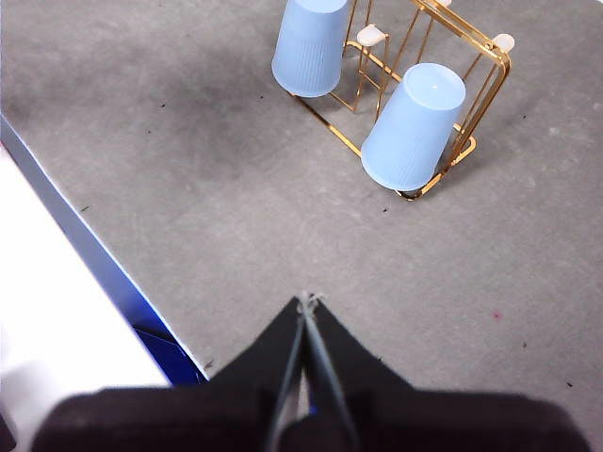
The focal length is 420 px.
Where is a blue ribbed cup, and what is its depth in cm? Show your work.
Pixel: (306, 61)
Edges: (277, 42), (342, 50)
Span in pixels = sqrt((342 - 277)**2 + (50 - 42)**2) = 65 px
Physical span ~ 7.0 cm
Distance = focal length * physical span / span in pixels = 420 * 7.0 / 65 = 45.2 cm
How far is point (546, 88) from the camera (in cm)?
56.9
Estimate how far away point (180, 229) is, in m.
0.455
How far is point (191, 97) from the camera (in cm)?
53.0
